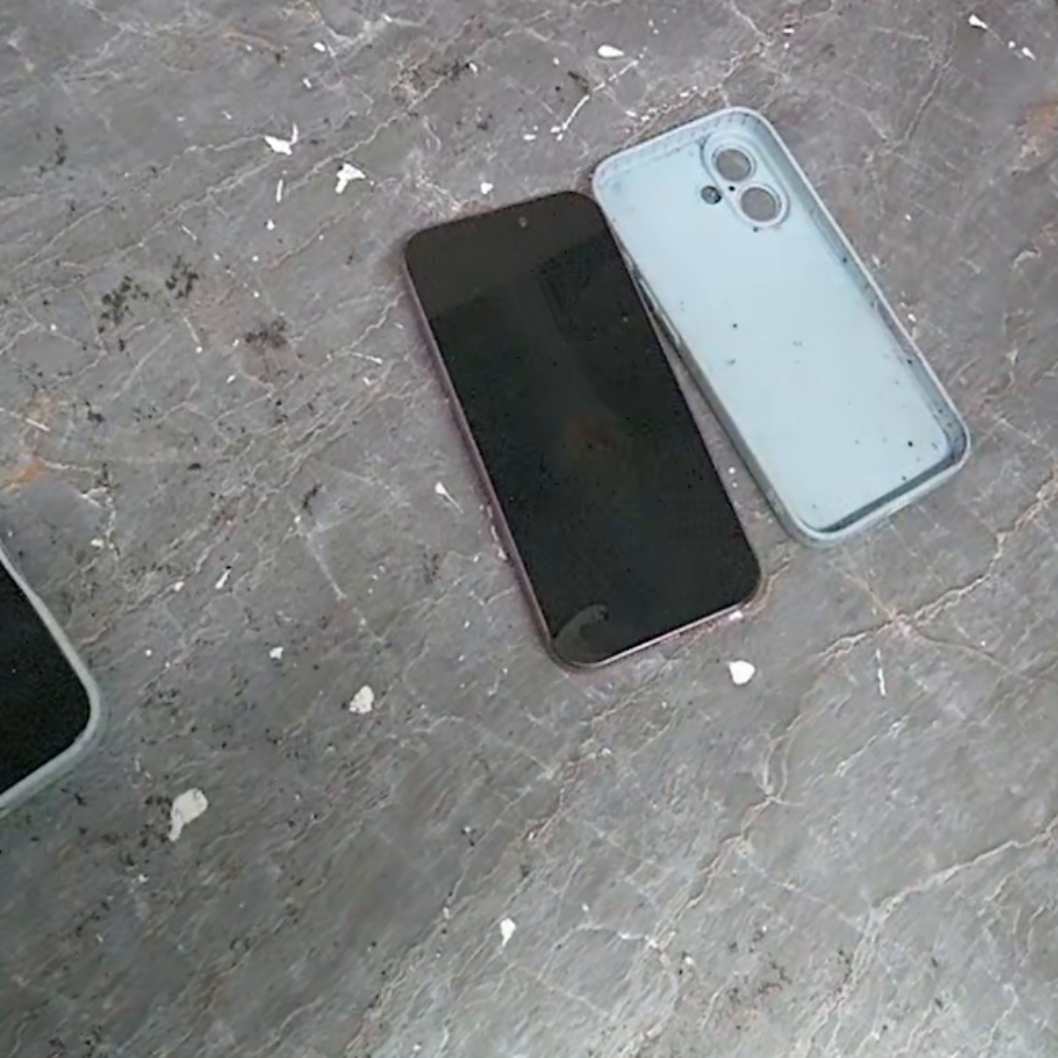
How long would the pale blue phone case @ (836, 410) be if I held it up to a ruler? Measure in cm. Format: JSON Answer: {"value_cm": 15.2}
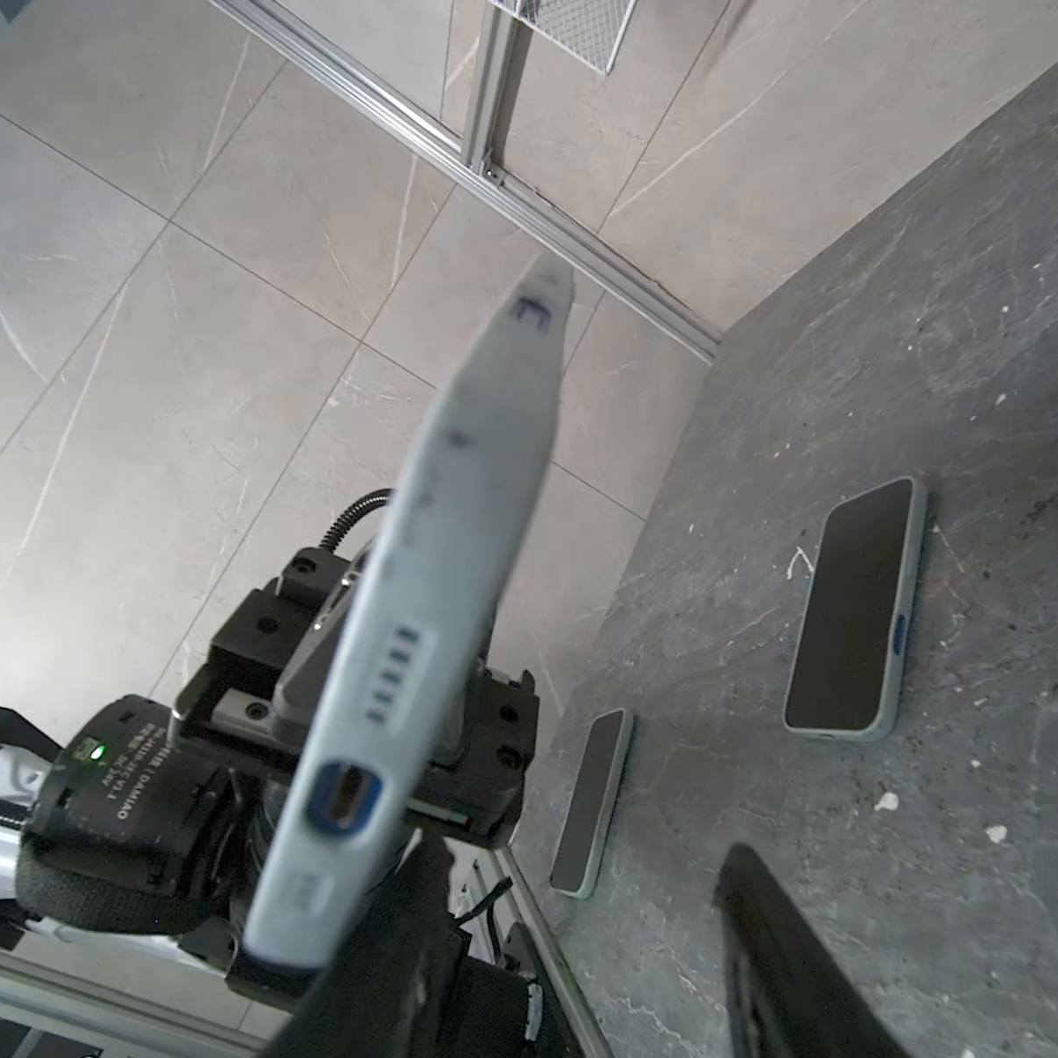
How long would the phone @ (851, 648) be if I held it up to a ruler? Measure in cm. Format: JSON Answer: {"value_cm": 14.9}
